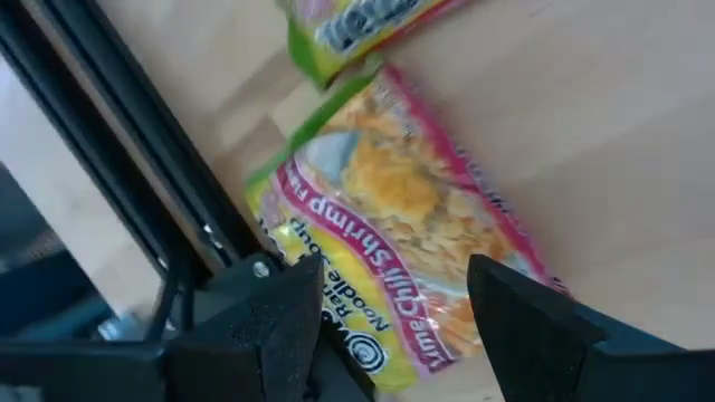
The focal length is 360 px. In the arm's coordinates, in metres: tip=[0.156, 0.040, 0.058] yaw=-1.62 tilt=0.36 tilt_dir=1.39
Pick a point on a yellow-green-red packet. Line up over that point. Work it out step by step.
Yellow-green-red packet: at (413, 223)
Spot straight below the gripper: (418, 229)
Offset right in the image ~ -0.001 m
Offset up in the image ~ 0.003 m
Image right, in the arm's axes = (cos(yaw), sin(yaw)) = (cos(-1.62), sin(-1.62)) = (-0.049, -0.999)
Image up, in the arm's axes = (-sin(yaw), cos(yaw)) = (0.999, -0.049)
Move = offset right * image right + offset up * image up = -0.001 * (-0.049, -0.999) + 0.003 * (0.999, -0.049) = (0.003, 0.001) m
Target = tip + move = (0.156, 0.040) + (0.003, 0.001) = (0.159, 0.041) m
Length of the move = sqrt(0.003**2 + 0.001**2) = 0.003 m
Lined up before moving (within 0.02 m)? 0.003 < 0.02, so yes
